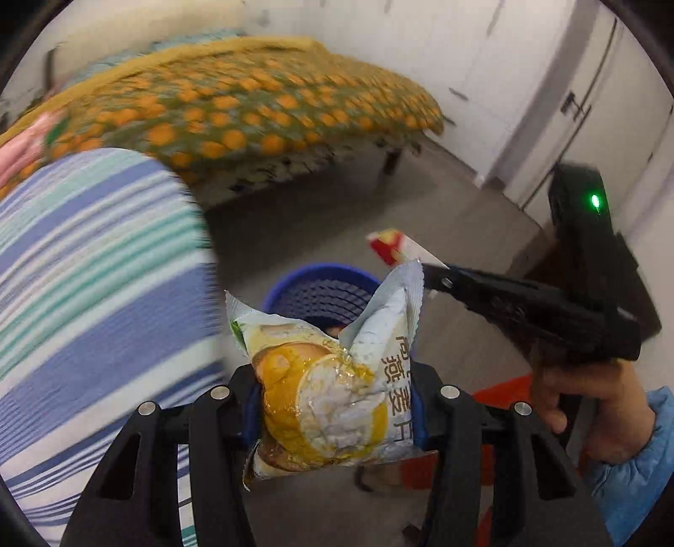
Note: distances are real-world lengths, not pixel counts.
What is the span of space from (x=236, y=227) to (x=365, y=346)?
786 millimetres

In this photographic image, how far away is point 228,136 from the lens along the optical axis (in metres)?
0.42

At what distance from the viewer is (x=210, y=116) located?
0.39 meters

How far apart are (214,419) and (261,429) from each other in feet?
0.07

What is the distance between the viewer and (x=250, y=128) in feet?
1.45

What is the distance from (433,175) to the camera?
1.35m

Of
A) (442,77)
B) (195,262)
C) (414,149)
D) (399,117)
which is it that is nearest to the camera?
(195,262)

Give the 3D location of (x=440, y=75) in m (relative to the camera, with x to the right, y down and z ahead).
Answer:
(0.692, -1.377, 1.200)

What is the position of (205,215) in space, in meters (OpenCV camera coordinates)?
(-0.443, -0.226, 0.777)

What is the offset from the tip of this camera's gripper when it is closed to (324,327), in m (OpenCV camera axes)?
(-0.028, 0.071, 0.464)

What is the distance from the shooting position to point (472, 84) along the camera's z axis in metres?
1.10

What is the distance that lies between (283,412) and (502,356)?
931mm

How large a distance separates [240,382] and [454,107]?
1873mm

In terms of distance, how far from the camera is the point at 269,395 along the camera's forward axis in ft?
0.27

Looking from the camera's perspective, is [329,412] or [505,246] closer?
[329,412]

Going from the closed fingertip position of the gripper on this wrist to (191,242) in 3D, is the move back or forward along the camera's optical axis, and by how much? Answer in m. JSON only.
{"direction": "forward", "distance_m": 0.046}

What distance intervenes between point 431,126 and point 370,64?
0.51 meters

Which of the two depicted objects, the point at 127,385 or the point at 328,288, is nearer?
the point at 127,385

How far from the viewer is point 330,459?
0.254 feet

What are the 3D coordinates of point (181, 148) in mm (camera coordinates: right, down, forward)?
(-286, -246, 366)

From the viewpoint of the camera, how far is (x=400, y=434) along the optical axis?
8.1cm

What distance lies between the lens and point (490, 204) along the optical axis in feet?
4.53

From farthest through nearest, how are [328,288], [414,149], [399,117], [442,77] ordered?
[442,77] → [414,149] → [399,117] → [328,288]

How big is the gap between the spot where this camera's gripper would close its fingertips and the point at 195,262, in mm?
119

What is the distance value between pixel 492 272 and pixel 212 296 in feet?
3.70

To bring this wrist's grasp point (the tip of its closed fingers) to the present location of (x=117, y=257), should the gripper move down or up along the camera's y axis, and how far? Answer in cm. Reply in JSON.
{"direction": "up", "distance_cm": 5.4}
